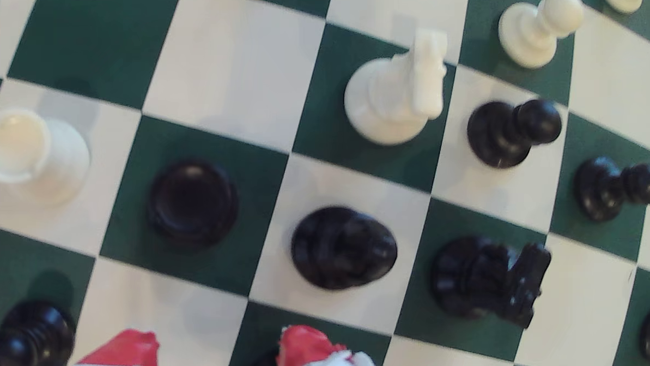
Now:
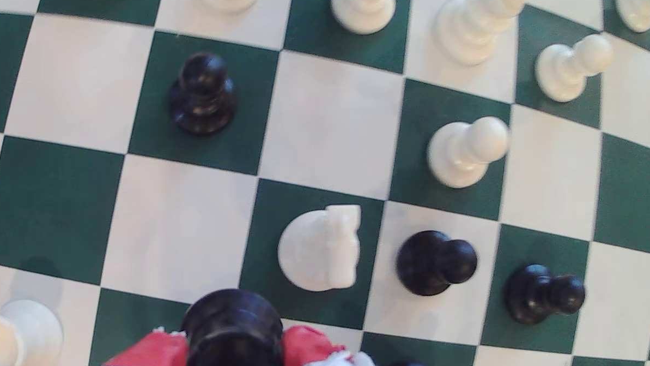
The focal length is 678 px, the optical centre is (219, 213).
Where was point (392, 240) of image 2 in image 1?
[463, 105]
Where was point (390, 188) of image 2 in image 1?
[460, 54]
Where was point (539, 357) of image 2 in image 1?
[606, 259]
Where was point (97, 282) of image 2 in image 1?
[138, 106]
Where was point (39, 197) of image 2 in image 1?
[85, 16]
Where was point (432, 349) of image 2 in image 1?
[502, 227]
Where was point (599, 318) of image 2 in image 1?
out of view
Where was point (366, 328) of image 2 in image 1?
[435, 193]
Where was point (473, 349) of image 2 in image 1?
[542, 237]
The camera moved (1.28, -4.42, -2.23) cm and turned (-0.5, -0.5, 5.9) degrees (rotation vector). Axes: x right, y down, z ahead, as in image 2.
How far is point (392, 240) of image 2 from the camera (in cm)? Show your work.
In image 1: (463, 105)
Lens distortion: too large to triangulate
Depth ≈ 18.8 cm
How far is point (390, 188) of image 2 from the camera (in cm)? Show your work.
In image 1: (460, 54)
Lens distortion: too large to triangulate
Depth ≈ 19.0 cm
